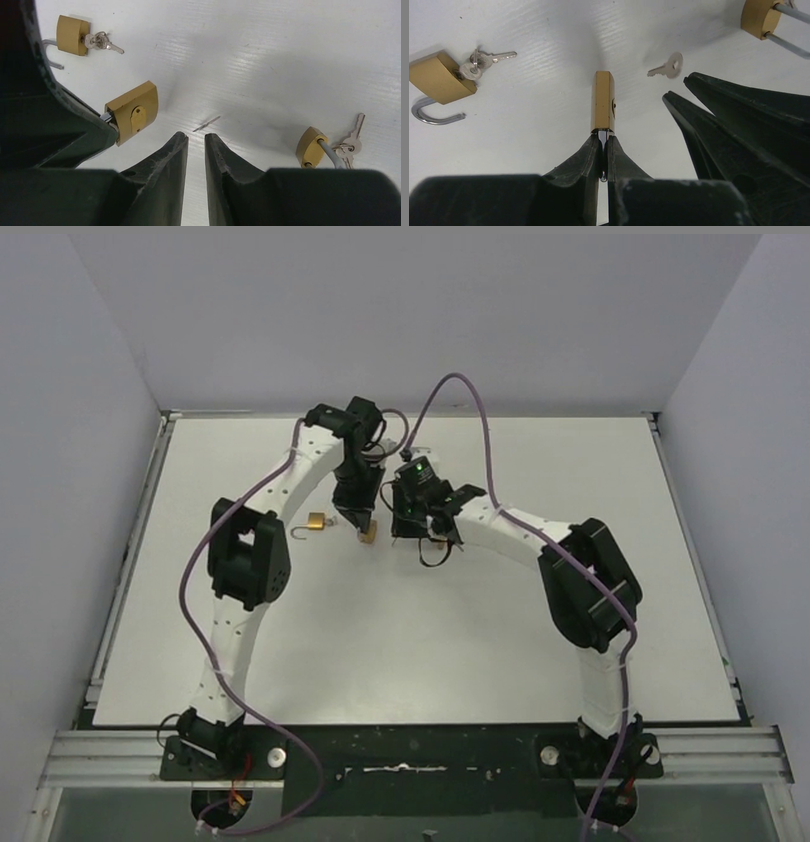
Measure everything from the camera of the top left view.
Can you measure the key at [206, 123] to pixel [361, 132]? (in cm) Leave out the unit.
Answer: 12.9
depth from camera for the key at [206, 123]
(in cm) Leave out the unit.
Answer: 19.9
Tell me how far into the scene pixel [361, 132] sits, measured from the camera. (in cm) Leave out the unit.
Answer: 16.4
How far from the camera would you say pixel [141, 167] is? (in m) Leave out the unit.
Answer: 0.080
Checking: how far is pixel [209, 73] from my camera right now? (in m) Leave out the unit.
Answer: 0.190
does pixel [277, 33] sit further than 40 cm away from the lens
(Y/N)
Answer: N
